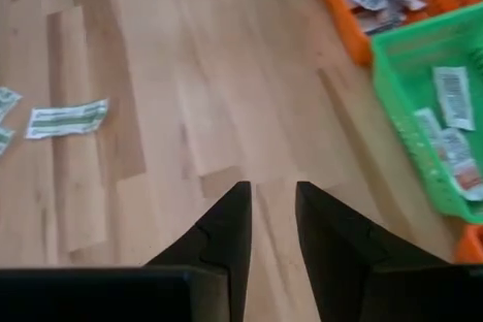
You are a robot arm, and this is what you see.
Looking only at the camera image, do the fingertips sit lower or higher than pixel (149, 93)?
In the camera image, the fingertips appear lower than pixel (149, 93).
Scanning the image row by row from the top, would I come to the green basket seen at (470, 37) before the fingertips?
Yes.
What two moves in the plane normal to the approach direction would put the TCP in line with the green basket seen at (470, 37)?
The offset is 18.2 cm to the right and 3.5 cm up.
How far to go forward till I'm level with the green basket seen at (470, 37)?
20.2 cm from the fingertips.
